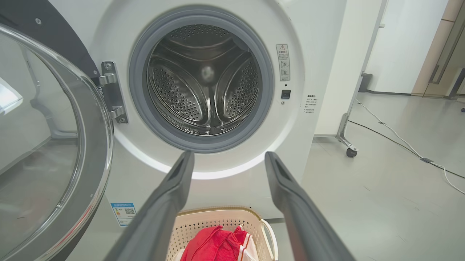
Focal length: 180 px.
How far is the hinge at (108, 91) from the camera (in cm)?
37.7
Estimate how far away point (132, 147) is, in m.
0.423
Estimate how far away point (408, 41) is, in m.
2.182
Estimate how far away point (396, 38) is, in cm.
220.5
